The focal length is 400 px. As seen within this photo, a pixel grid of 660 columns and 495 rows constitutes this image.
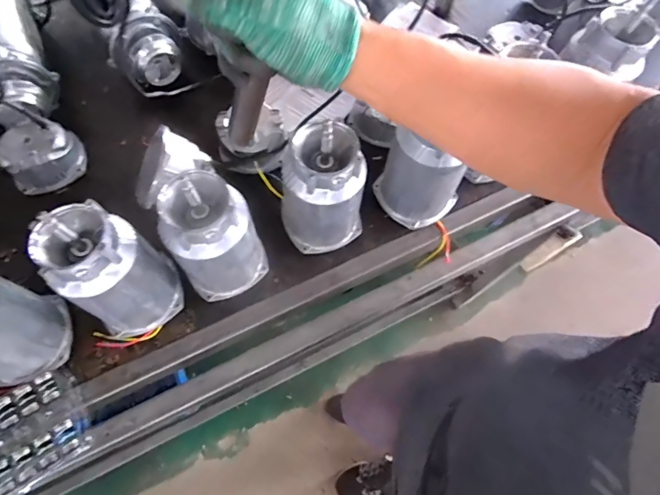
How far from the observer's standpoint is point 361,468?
1264 mm

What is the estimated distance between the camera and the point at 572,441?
23.7 centimetres

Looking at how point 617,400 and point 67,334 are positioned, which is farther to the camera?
point 67,334

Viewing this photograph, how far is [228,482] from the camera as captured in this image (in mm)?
1270

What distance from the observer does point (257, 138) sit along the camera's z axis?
0.727 metres

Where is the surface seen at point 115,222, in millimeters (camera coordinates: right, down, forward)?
(-292, -34, 536)

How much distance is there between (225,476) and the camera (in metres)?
1.277

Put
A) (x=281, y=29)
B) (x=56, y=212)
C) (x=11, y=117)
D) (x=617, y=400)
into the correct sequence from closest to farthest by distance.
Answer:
(x=617, y=400), (x=281, y=29), (x=56, y=212), (x=11, y=117)

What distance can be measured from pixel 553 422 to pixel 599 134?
208mm

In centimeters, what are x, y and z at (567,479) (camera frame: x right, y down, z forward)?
(13.3, 13.0, 23.4)

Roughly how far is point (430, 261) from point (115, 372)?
0.548 metres

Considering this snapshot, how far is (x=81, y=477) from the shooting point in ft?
3.745

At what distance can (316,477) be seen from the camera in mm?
1298

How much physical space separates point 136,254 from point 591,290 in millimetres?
1290

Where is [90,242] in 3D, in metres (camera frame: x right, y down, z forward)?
(-0.308, -0.007, 0.505)

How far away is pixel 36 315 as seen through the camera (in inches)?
22.18

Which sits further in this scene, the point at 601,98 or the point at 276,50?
the point at 601,98

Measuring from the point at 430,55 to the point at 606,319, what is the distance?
1296 mm

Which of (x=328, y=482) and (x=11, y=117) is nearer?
(x=11, y=117)

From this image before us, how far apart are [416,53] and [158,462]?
1508mm

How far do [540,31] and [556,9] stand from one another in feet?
0.606

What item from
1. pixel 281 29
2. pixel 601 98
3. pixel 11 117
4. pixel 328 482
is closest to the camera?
pixel 281 29

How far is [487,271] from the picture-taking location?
1334 mm
